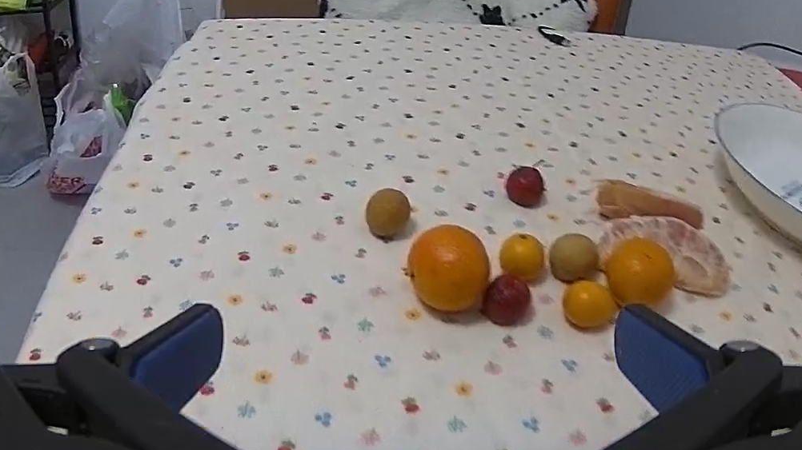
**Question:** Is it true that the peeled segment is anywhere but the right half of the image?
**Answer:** No.

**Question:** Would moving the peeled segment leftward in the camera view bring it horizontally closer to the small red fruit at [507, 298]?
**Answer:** Yes.

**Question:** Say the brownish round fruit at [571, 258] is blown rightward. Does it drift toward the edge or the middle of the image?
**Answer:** The edge.

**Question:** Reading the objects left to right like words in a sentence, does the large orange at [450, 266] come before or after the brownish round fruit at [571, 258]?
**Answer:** Before.

